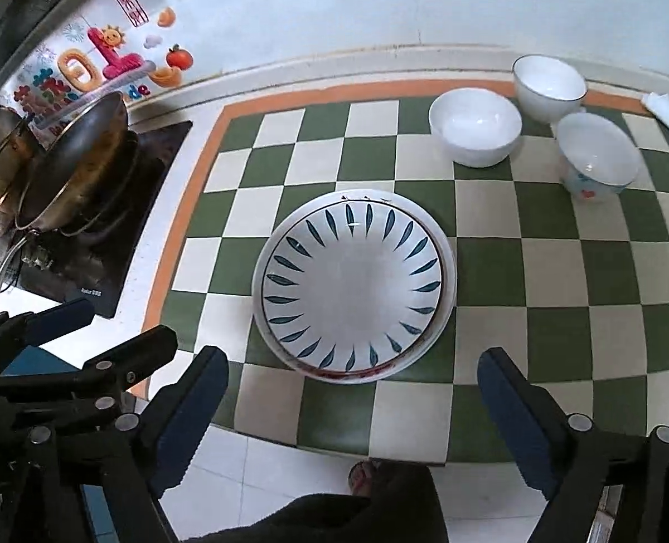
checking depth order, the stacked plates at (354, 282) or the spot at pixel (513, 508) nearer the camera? The stacked plates at (354, 282).
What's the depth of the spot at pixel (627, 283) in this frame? Roughly 27.9 cm.
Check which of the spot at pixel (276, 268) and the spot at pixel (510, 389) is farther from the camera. The spot at pixel (276, 268).
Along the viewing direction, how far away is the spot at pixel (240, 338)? Roughly 37.7 cm.
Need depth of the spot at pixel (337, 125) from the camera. Roughly 47.1 cm.
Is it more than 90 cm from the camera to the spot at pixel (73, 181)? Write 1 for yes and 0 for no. 0
